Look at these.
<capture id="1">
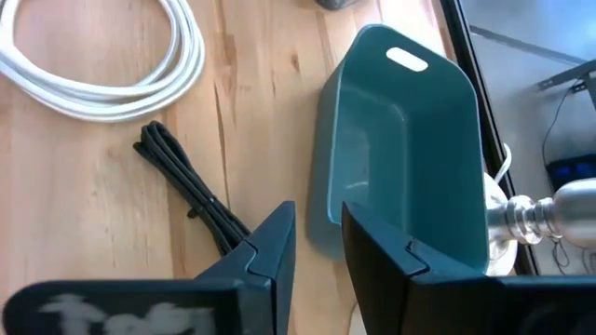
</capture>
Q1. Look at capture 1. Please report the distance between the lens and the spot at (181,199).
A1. The spot at (181,199) sits about 22.3cm away.

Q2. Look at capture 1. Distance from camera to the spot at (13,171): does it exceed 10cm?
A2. yes

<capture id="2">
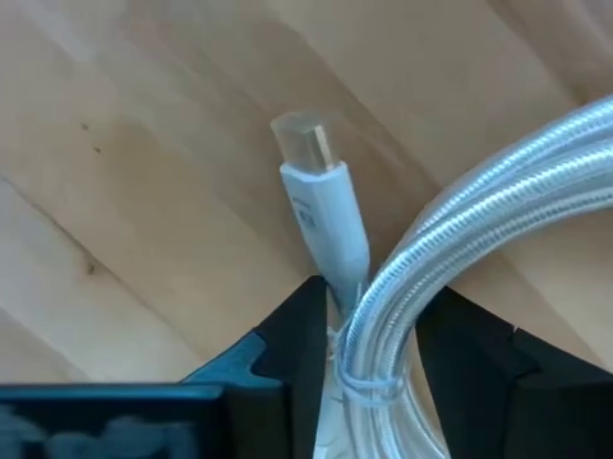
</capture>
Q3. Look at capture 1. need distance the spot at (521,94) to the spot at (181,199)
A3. I get 279.2cm.

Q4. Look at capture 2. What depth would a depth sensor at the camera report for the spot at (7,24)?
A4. It's 10.4cm away.

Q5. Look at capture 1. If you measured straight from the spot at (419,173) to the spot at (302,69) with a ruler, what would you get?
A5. I'd say 16.5cm.

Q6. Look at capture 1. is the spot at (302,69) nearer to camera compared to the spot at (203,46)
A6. no

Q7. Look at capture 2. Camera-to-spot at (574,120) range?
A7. About 7.2cm from the camera.

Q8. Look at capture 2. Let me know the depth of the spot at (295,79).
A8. Roughly 9.1cm.

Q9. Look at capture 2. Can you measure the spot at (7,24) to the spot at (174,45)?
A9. The distance is about 4.3cm.

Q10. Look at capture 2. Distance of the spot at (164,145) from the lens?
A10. It's roughly 10.6cm from the lens.

